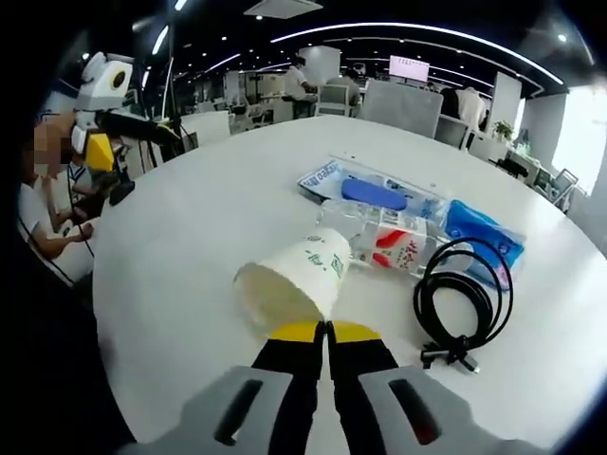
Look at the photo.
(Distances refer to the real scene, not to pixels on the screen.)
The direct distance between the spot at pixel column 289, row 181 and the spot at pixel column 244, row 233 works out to 6.1 inches.
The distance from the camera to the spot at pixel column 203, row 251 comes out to 9.0 inches.
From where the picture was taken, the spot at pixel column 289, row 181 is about 14.6 inches away.
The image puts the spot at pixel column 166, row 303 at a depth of 6.5 inches.
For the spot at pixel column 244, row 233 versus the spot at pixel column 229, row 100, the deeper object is the spot at pixel column 229, row 100.
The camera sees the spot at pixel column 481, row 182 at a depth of 17.9 inches.
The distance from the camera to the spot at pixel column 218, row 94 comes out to 164.8 inches.
